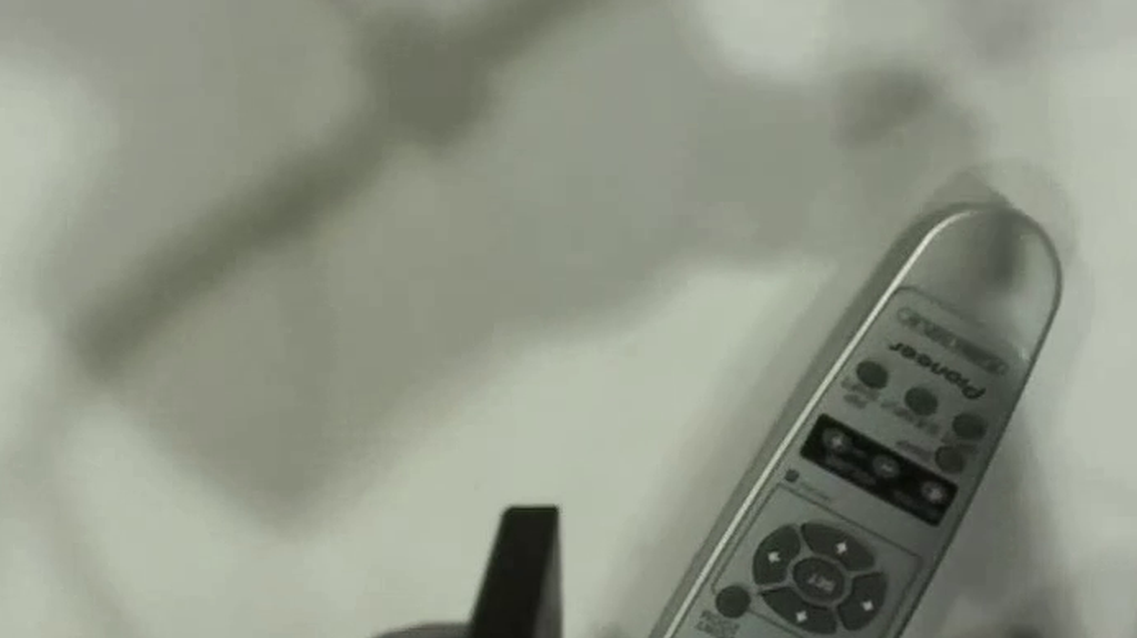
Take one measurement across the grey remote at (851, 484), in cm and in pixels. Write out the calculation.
True size ≈ 4.6 cm
Edge pixels: (766, 437), (954, 541)
Apparent size = √((954 − 766)² + (541 − 437)²) = 215 px
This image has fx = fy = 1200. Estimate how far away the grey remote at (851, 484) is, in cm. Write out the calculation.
Depth = focal length × true size / apparent size = 1200 × 4.6 / 215 = 25.7 cm
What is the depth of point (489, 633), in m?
0.126
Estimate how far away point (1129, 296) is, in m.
0.272
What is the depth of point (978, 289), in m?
0.250
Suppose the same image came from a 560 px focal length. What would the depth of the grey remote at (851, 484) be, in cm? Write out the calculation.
Depth = focal length × true size / apparent size = 560 × 4.6 / 215 = 12.0 cm
